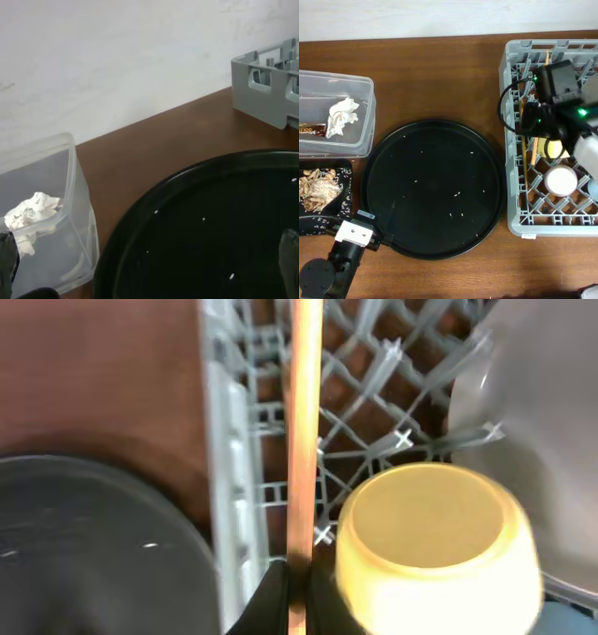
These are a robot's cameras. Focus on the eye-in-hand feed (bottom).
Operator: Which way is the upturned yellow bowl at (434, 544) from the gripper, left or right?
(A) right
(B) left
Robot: A
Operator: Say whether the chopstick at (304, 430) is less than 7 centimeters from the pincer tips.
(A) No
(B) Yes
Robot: B
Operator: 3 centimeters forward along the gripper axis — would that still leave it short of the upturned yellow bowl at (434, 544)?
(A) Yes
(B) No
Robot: A
